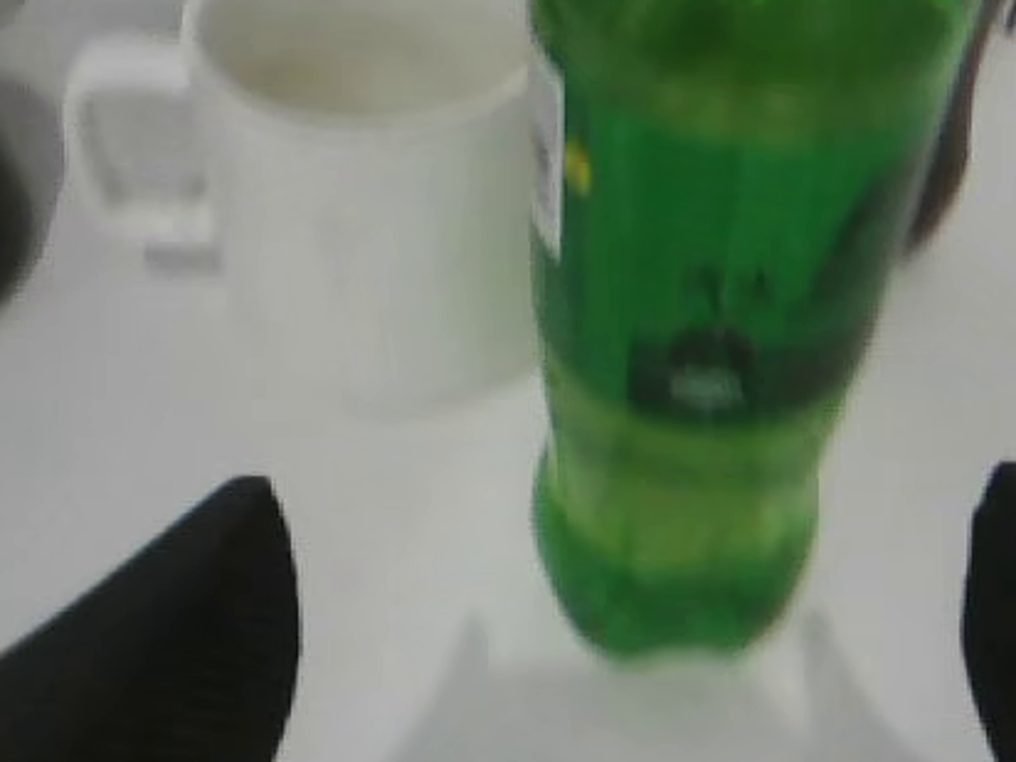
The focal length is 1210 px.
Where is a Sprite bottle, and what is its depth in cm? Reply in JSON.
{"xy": [723, 240], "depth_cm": 14.8}
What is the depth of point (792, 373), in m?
0.171
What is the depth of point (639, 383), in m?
0.170
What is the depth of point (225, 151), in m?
0.239
